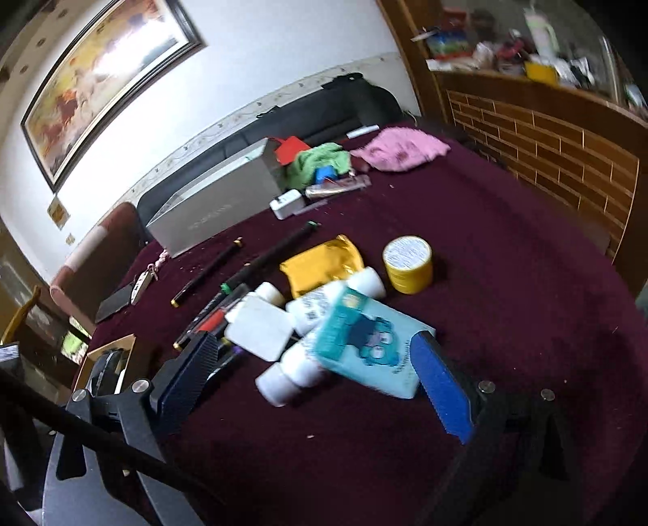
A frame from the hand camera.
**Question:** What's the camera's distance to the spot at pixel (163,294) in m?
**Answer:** It's roughly 0.393 m from the lens.

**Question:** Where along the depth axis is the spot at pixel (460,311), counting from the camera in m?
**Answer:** About 0.167 m.

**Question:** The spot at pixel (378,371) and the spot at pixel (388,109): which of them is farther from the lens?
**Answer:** The spot at pixel (388,109), by depth.

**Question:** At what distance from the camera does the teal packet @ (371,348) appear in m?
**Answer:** It's 0.144 m away.

